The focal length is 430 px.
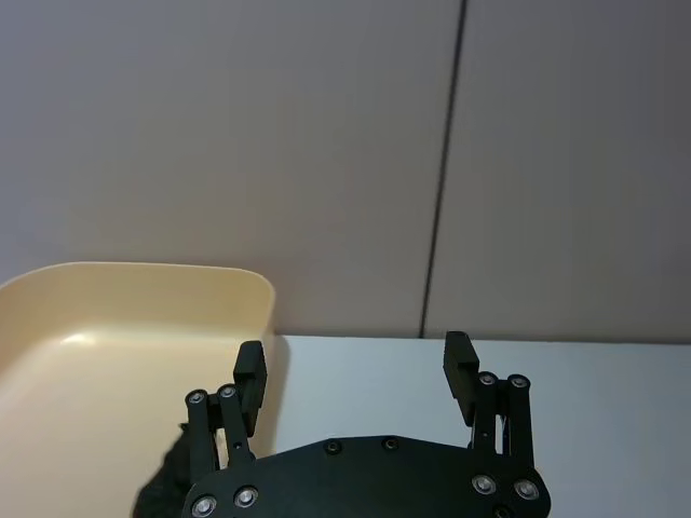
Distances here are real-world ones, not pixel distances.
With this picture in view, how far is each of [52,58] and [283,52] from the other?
0.600 feet

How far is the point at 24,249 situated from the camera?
0.42 m

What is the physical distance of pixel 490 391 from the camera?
0.487 feet

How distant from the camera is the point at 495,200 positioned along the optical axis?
15.25 inches

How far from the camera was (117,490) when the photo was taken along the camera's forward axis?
1.000 ft

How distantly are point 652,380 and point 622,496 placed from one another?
0.15 meters

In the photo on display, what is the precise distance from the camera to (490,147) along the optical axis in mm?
364

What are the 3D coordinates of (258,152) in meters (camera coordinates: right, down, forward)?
(-0.077, -0.092, 0.368)

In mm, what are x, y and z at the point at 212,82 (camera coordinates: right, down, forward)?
(-109, -142, 339)

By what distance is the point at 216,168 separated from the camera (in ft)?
1.23

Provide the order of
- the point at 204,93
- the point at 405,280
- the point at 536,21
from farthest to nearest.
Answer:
the point at 405,280 → the point at 204,93 → the point at 536,21

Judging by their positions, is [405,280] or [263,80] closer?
[263,80]

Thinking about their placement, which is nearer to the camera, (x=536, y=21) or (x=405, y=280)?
(x=536, y=21)

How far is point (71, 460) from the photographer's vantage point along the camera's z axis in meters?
0.32

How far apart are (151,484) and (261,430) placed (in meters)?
0.09

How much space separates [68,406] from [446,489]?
14.86 inches

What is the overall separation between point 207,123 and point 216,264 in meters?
0.14

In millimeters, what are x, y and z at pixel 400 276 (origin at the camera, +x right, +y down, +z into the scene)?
(53, 18, 430)

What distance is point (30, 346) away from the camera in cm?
40.2

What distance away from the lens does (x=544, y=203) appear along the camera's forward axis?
1.274 ft

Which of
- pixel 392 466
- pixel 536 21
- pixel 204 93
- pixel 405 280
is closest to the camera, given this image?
pixel 392 466

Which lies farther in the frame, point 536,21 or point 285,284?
point 285,284

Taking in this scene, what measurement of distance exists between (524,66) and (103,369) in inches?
17.89
